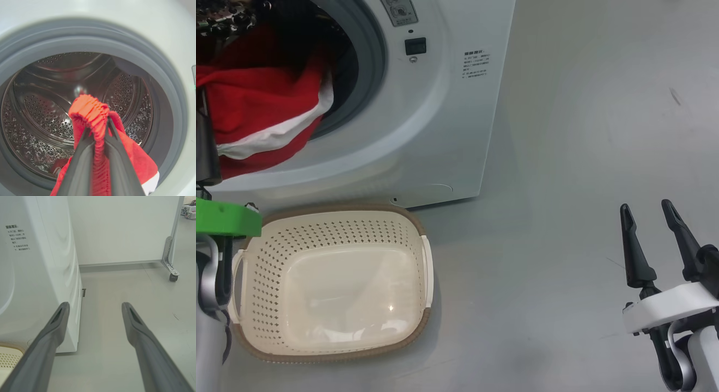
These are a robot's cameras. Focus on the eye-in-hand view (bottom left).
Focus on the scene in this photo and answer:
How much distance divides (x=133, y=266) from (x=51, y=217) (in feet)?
2.625

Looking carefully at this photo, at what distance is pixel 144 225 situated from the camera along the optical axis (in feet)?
2.517

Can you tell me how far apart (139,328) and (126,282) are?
0.805 m

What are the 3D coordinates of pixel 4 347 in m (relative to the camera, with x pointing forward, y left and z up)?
(0.396, 0.290, -0.169)

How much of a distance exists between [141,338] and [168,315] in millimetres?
640

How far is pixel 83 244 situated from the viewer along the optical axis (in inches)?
32.73

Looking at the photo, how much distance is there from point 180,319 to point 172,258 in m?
0.479

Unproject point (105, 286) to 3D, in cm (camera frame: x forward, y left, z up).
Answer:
(83.9, -4.4, 4.8)

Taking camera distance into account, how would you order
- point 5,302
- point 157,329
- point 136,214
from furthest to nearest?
point 136,214, point 157,329, point 5,302

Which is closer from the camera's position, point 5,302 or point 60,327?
point 60,327

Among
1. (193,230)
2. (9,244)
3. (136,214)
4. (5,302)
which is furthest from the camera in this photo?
(193,230)

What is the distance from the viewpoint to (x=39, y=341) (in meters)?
0.068

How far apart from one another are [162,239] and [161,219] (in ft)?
0.383

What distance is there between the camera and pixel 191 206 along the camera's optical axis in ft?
7.037

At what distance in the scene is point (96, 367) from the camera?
1.526ft

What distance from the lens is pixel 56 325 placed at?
78 millimetres

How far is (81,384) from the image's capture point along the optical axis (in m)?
0.425

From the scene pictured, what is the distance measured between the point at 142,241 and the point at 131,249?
0.075 meters

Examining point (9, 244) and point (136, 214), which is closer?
point (9, 244)

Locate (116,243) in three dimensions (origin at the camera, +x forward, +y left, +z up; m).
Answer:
(0.834, -0.116, 0.313)

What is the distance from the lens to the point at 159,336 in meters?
0.555

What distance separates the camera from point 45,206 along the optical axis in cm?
26.5

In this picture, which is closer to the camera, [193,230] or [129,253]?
[129,253]
